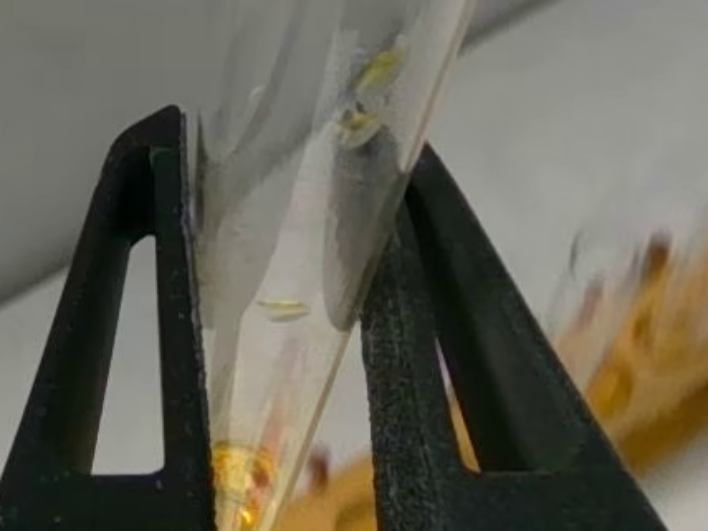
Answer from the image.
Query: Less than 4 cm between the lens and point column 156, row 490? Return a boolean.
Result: false
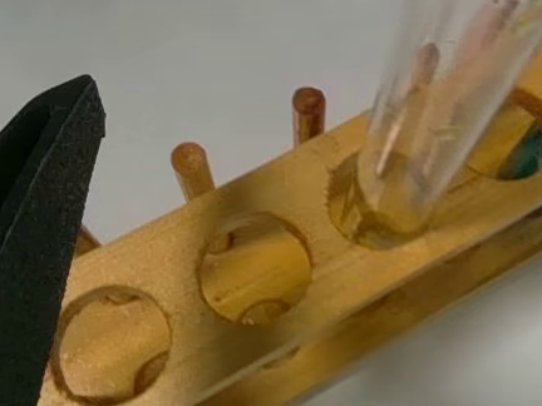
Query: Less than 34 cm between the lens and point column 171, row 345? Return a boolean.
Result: true
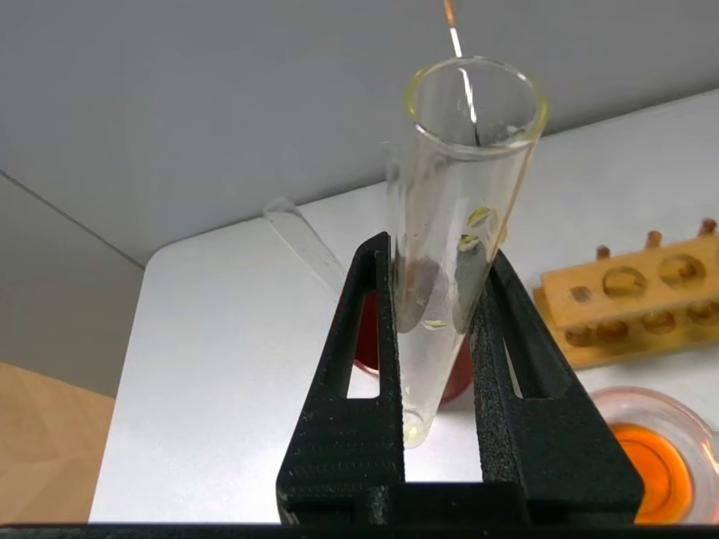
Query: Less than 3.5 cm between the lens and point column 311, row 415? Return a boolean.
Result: false
